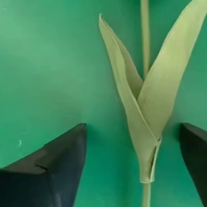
In the wrist view, the vertical jog that puts the tool tip in line with the tulip stem at 145,34 is 5.4 cm up.
Projected onto the approach axis, the distance from the fingertips to the tulip stem at 145,34 comes to 1.6 cm.
The side offset from the fingertips to the tulip stem at 145,34 works out to 0.8 cm to the right.
